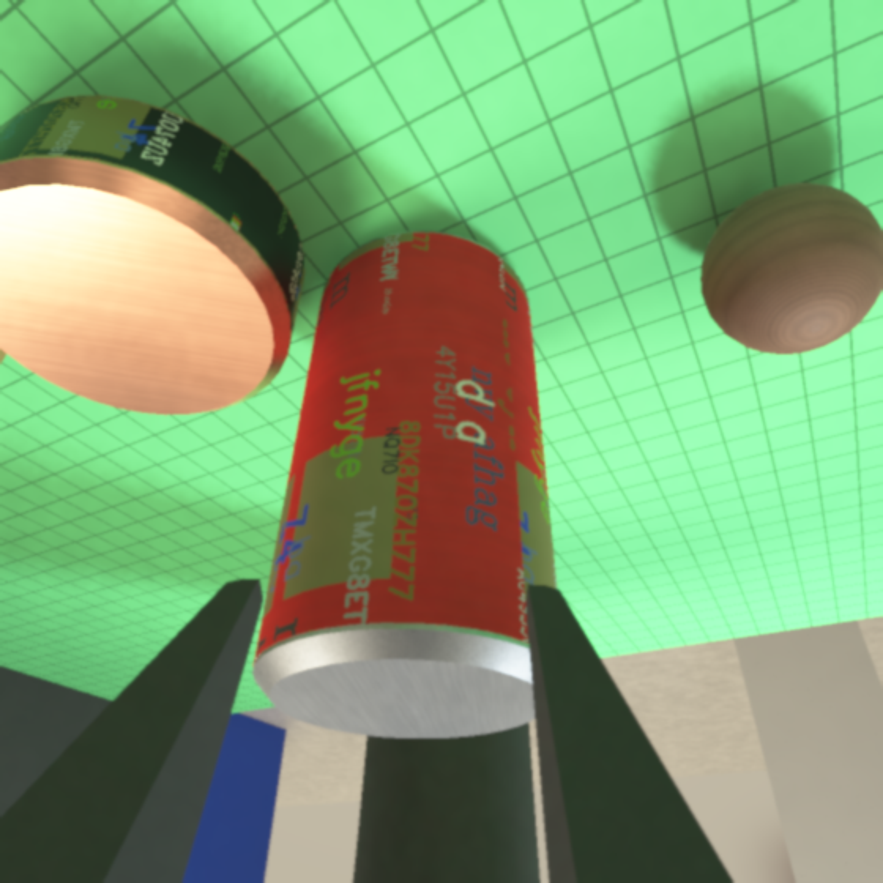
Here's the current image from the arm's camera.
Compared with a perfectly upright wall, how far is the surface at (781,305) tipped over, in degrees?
60
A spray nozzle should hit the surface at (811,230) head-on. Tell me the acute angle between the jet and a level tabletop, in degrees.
25
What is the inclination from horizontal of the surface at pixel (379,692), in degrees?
0
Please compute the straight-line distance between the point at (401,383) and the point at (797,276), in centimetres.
9.5
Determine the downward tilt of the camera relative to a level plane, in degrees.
37
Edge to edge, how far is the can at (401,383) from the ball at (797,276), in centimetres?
4.7
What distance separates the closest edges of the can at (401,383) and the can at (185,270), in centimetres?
0.6
